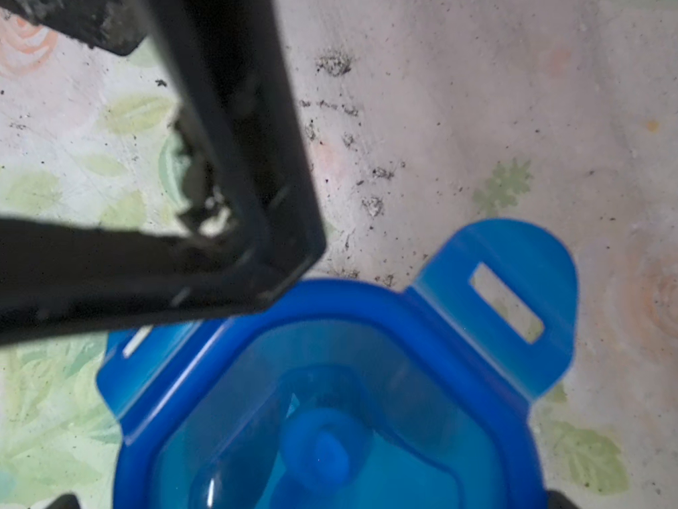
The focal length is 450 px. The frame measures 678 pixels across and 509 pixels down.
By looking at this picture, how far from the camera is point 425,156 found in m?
0.235

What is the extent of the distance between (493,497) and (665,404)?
214mm

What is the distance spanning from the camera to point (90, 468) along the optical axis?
226 mm

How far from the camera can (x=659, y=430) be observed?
253 mm

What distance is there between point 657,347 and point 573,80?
0.138 m

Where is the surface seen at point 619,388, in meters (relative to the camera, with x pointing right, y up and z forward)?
(0.147, -0.066, 0.250)

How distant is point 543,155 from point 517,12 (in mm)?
69

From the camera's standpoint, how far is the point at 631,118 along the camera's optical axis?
24.5 cm

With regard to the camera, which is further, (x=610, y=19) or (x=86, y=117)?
(x=610, y=19)

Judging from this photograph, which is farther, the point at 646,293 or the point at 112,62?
the point at 646,293

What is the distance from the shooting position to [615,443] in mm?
251

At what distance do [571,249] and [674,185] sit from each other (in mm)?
62

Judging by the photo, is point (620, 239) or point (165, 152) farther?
point (620, 239)

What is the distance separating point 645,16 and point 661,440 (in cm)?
20.6

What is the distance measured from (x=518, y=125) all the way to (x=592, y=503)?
0.624 feet

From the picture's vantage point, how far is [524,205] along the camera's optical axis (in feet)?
0.792

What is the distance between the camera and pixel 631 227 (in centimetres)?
24.7

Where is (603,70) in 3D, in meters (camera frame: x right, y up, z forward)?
(0.134, 0.088, 0.243)

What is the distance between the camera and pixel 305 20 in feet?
0.743

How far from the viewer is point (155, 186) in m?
0.223

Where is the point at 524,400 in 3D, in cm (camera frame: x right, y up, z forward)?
(3.7, -2.7, 9.4)
